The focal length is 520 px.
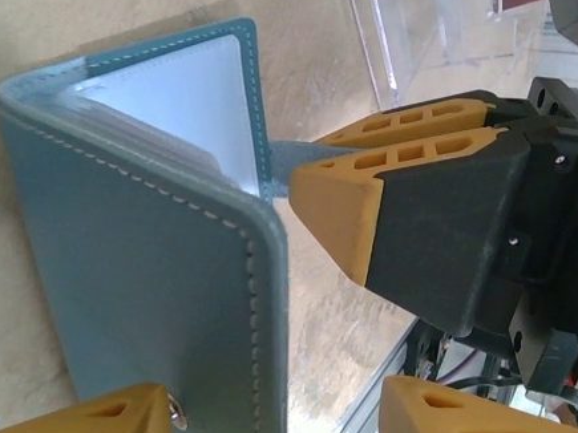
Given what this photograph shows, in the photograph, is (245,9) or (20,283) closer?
(20,283)

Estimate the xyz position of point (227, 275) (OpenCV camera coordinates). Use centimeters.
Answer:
(-0.9, 0.8, 7.2)

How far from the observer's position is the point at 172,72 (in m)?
0.138

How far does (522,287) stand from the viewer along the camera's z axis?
0.151 meters

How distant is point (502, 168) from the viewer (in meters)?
0.132

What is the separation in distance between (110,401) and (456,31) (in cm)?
30.5

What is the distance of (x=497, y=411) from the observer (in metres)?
0.077

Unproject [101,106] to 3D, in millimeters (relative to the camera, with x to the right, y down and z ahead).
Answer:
(-38, -22, 104)

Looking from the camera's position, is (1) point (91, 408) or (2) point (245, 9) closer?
(1) point (91, 408)

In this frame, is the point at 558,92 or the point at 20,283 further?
the point at 558,92

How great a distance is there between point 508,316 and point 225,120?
10.3cm

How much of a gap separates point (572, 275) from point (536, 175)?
2.8 centimetres

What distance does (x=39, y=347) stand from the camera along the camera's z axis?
0.130 metres

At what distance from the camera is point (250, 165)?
0.175 meters

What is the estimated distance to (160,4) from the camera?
0.441 feet

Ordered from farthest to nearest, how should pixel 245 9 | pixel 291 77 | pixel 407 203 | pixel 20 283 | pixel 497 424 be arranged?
pixel 291 77 → pixel 245 9 → pixel 407 203 → pixel 20 283 → pixel 497 424

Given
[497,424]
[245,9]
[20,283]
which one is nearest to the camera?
[497,424]

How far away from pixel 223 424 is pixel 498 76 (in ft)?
1.510

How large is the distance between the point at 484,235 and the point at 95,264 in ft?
0.326

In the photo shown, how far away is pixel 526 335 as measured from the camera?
149mm

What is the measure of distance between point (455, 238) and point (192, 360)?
0.085 metres

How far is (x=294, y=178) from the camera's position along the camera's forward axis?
0.552 ft

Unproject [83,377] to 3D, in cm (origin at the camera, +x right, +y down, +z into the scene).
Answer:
(-5.2, 4.1, 12.9)
